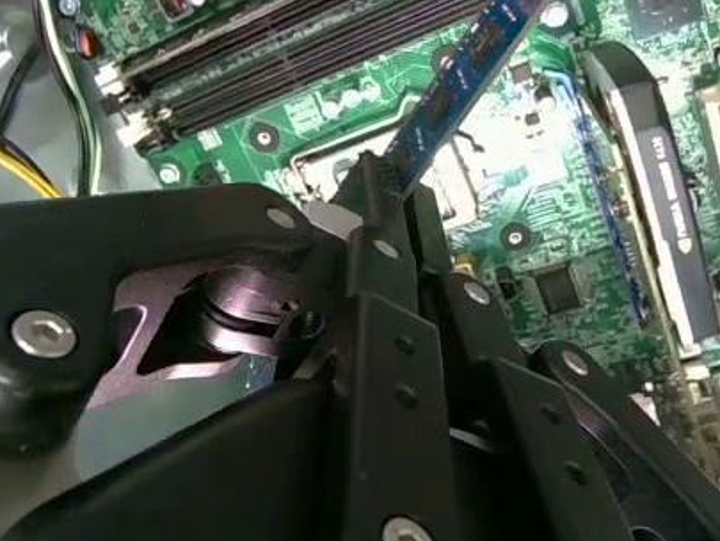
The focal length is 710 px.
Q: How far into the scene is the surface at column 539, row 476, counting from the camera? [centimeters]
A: 8.5 cm.
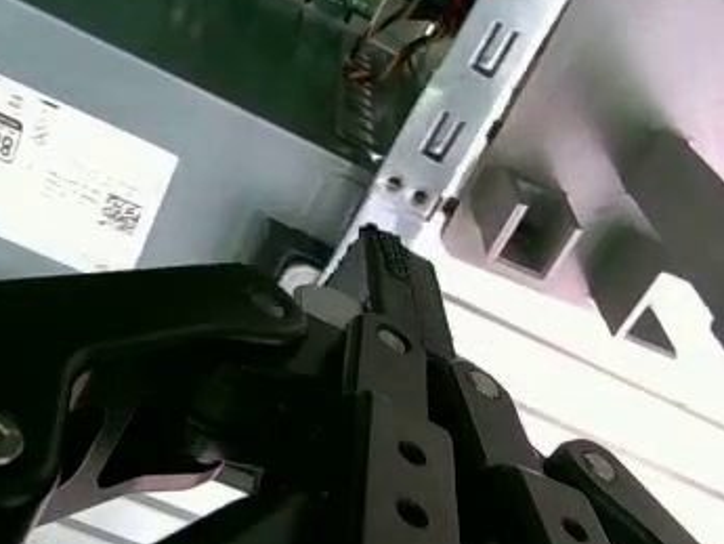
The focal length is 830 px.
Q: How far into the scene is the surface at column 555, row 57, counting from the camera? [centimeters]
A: 35.2 cm.
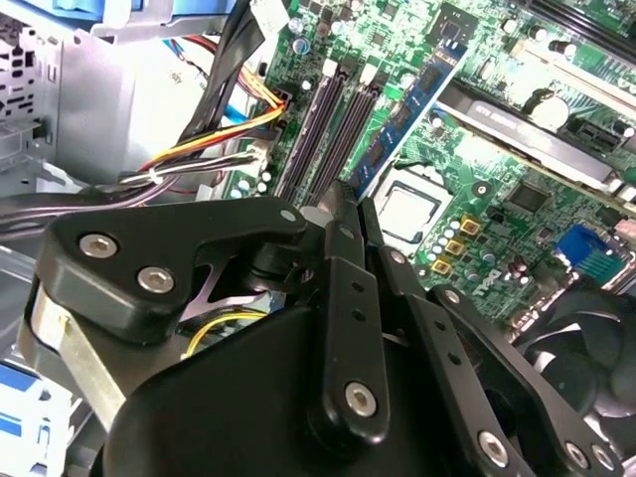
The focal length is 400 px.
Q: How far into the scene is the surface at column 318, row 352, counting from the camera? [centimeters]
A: 7.5 cm.
